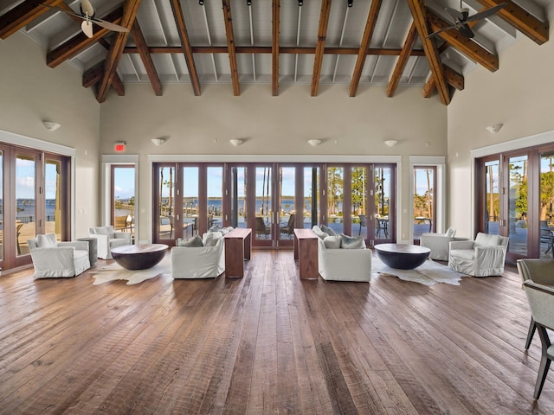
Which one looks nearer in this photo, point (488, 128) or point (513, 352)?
point (513, 352)

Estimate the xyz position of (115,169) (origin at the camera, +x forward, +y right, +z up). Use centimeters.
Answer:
(844, -462, 108)

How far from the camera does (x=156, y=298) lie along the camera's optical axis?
4117 mm

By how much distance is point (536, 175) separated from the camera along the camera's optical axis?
5.73 meters

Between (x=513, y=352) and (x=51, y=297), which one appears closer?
(x=513, y=352)

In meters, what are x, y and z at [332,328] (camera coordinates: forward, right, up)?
(3.17, 0.60, -1.30)

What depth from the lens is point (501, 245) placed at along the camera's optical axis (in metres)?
5.51

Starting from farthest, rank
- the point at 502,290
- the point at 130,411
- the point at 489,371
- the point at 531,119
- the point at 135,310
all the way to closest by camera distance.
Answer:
the point at 531,119, the point at 502,290, the point at 135,310, the point at 489,371, the point at 130,411

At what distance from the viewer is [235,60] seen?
23.1 ft

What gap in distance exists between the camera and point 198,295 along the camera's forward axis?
4277mm

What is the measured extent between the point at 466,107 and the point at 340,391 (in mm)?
7925

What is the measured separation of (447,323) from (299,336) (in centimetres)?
172

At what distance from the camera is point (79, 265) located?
538 centimetres

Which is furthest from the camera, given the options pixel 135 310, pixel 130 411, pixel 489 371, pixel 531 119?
pixel 531 119

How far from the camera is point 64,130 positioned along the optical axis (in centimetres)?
680

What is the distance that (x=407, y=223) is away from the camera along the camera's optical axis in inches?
330

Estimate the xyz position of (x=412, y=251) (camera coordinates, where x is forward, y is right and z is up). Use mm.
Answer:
(5578, 2564, -827)

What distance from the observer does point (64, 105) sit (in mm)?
6766

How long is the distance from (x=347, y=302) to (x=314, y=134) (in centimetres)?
542

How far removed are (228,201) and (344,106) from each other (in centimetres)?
423

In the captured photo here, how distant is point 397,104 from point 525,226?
435 centimetres

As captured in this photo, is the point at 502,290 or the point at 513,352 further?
the point at 502,290

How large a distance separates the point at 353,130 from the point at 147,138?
18.9ft
